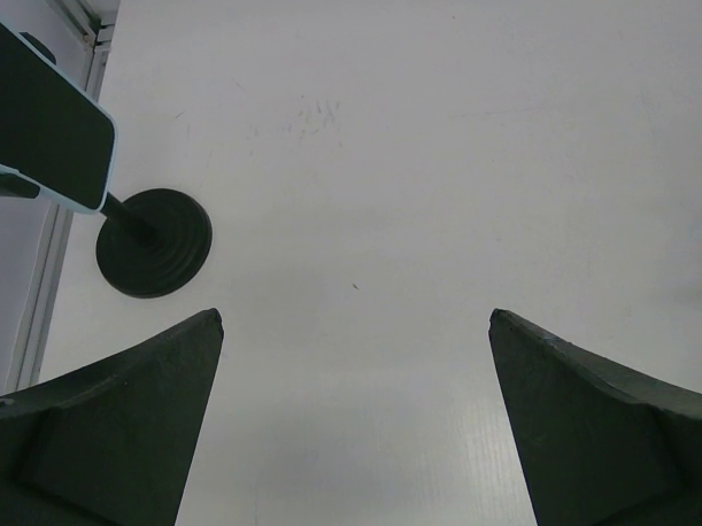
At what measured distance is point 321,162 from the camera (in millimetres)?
459

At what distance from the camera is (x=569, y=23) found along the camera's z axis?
485 mm

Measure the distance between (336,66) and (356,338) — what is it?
0.31m

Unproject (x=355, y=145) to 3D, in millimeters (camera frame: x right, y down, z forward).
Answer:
(5, -120, 461)

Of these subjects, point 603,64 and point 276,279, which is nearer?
point 276,279

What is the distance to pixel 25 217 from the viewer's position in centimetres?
50.5

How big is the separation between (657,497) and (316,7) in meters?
0.60

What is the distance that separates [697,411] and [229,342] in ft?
1.23

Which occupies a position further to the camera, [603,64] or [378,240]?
[603,64]

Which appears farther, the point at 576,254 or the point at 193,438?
the point at 576,254

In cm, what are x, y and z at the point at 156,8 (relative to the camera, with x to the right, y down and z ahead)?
(-25.2, -33.1, 58.8)

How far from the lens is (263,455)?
1.178 feet

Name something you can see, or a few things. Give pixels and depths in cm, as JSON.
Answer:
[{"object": "phone", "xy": [47, 146], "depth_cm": 27.3}]

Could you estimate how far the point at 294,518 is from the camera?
0.34 metres

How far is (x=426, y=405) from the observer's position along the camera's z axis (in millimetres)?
356

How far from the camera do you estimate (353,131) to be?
0.47 m

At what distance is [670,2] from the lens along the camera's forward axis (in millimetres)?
478

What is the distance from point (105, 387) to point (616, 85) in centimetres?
52.0
